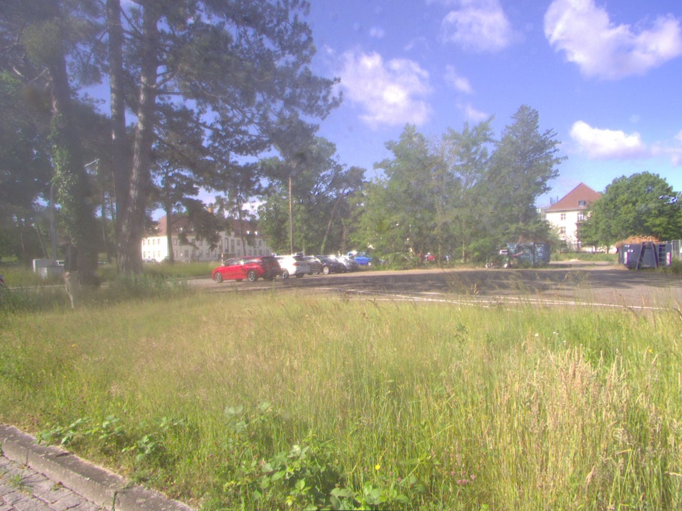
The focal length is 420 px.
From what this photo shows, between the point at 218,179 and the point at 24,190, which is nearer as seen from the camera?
the point at 218,179

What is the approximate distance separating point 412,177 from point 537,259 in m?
10.3

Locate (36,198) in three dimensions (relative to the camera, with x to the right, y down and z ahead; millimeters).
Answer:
(-28757, -5216, 40240)

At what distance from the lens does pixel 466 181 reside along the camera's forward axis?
29.9 meters

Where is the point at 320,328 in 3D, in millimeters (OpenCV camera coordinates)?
(-293, 1016, 5998)

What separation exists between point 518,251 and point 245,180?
20356 millimetres

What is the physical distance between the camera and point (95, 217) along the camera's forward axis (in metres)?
13.7

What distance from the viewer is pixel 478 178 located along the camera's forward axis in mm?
31275

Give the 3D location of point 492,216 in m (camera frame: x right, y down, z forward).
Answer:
(11.10, -2.75, 30.41)

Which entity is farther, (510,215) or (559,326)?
(510,215)

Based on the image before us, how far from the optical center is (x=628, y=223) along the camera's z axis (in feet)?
206

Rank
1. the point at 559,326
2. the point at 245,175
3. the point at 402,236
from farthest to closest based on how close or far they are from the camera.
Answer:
the point at 402,236 > the point at 245,175 > the point at 559,326

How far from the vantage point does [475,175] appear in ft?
98.0

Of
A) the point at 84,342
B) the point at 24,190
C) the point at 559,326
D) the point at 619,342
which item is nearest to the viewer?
the point at 619,342

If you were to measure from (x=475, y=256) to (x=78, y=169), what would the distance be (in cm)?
2378

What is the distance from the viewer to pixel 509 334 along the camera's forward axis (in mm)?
4869

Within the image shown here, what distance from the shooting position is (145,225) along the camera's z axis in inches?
557

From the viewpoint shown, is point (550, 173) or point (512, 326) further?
point (550, 173)

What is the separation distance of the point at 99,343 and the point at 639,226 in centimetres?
7981

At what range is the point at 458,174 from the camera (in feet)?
99.0

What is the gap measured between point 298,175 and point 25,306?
12.1m

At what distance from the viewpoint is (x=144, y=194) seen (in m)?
14.0

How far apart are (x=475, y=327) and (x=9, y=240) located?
43.2 meters
